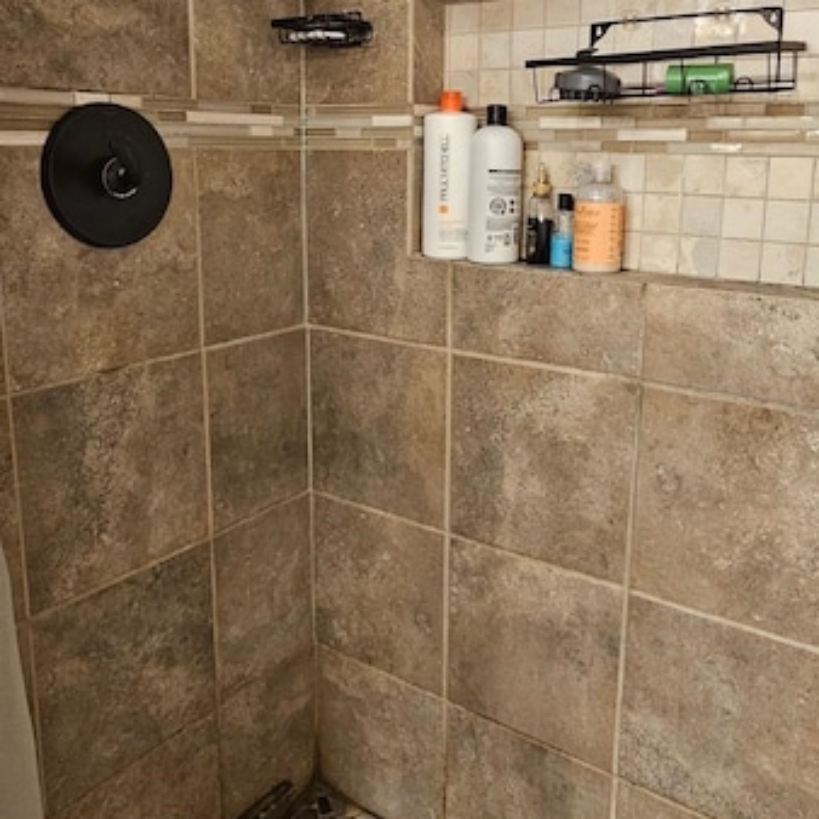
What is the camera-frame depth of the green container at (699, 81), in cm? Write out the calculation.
Edge pixels: (663, 80), (735, 78)
Real size parallel to the image plane ≈ 9.1 cm
Apparent size = sqrt((735 - 663)^2 + (80 - 78)^2) = 72 px
Focal length ≈ 820 px
Depth = focal length * real size / apparent size = 820 * 9.1 / 72 = 103.6 cm
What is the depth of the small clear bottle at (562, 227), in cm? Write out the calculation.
Edge pixels: (563, 192), (560, 270)
Real size parallel to the image plane ≈ 10.9 cm
Apparent size = sqrt((563 - 560)^2 + (270 - 192)^2) = 78 px
Depth = focal length * real size / apparent size = 820 * 10.9 / 78 = 114.6 cm
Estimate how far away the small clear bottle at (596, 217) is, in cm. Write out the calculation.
Edge pixels: (602, 160), (597, 275)
Real size parallel to the image plane ≈ 15.5 cm
Apparent size = sqrt((602 - 597)^2 + (275 - 160)^2) = 115 px
Depth = focal length * real size / apparent size = 820 * 15.5 / 115 = 110.5 cm
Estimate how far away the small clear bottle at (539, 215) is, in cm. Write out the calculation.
Edge pixels: (543, 165), (535, 266)
Real size parallel to the image plane ≈ 14.8 cm
Apparent size = sqrt((543 - 535)^2 + (266 - 165)^2) = 101 px
Depth = focal length * real size / apparent size = 820 * 14.8 / 101 = 120.2 cm
